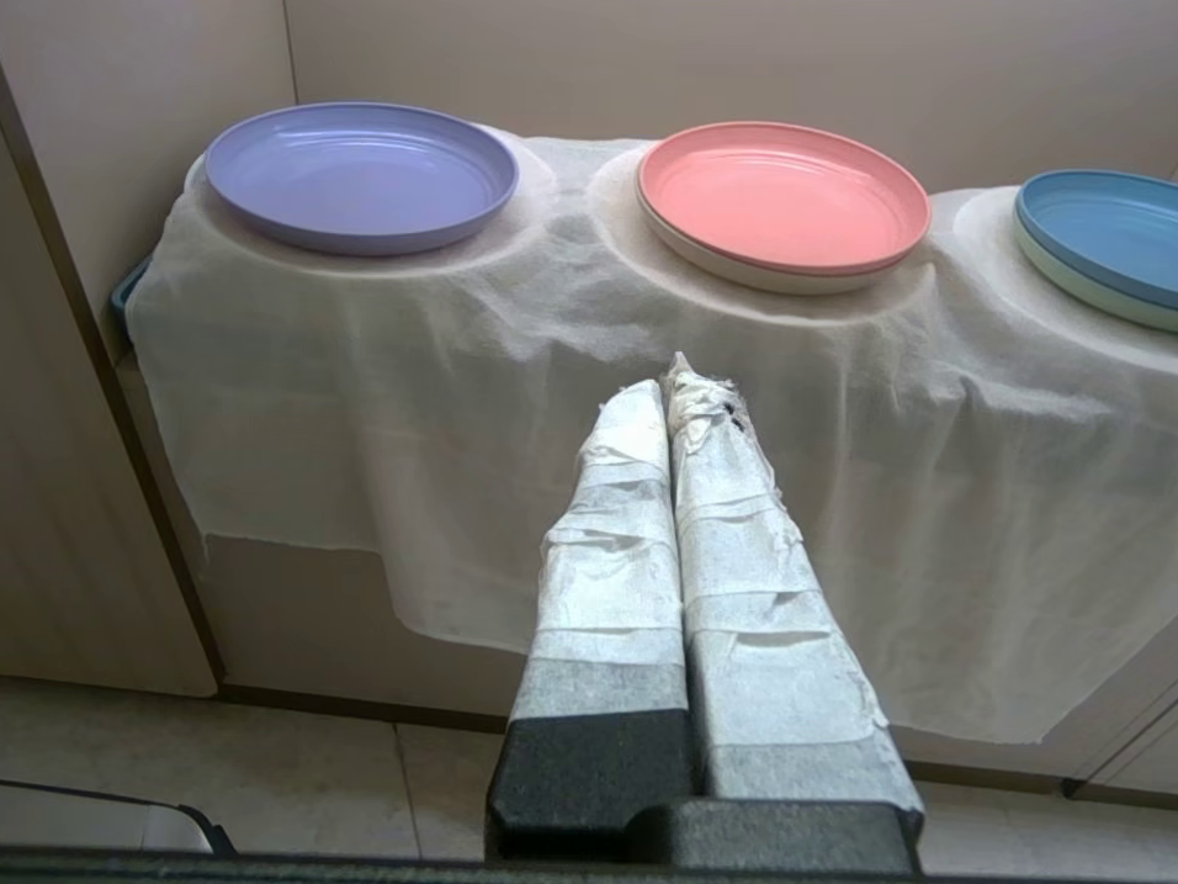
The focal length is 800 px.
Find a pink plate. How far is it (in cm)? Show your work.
Pixel: (783, 195)
Opposite edges: (640, 168), (926, 225)
Size in pixels = √((926 - 640)² + (225 - 168)²) = 292 px
True size ≈ 19.6 cm
Distance from the camera = focal length · true size / size in pixels = 800 · 19.6 / 292 = 53.7 cm
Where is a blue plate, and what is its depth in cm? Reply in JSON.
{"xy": [1171, 241], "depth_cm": 58.4}
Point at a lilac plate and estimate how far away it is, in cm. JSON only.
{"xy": [362, 176], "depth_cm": 54.5}
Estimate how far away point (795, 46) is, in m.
0.668
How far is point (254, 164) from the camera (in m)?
0.531
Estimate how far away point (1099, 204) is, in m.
0.612
